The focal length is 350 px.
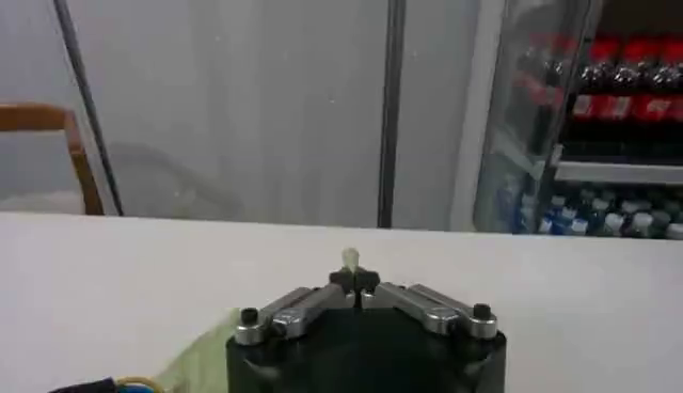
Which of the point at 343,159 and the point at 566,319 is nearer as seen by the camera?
the point at 566,319

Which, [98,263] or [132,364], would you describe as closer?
[132,364]

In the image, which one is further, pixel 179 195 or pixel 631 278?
pixel 179 195

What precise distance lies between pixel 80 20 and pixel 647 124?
1806 mm

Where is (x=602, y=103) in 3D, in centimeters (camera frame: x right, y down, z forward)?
(51.7, -20.1, 70.4)

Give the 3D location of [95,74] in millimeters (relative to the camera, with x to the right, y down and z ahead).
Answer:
(-1001, -515, 1398)

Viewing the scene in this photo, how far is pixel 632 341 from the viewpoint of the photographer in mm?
248

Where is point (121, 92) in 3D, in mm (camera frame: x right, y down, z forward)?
(-913, -450, 1423)

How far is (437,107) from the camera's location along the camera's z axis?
4.371 ft

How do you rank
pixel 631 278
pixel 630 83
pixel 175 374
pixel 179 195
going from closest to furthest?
pixel 175 374 < pixel 631 278 < pixel 630 83 < pixel 179 195

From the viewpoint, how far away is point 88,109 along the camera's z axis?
4.754ft

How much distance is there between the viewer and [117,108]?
145.2cm

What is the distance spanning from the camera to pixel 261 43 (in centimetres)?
130.2

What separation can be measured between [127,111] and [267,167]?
61.6 centimetres

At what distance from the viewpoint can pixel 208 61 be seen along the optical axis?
52.92 inches

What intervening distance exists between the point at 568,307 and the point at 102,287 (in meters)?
0.381

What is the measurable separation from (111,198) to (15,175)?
1.439ft

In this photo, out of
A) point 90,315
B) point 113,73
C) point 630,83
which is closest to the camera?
point 90,315

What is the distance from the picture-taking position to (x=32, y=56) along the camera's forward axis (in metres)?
1.384

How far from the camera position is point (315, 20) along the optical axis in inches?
49.41

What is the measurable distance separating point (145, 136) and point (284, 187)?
2.051 feet

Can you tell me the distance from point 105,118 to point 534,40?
159.1 cm

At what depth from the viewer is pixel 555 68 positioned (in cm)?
67.0
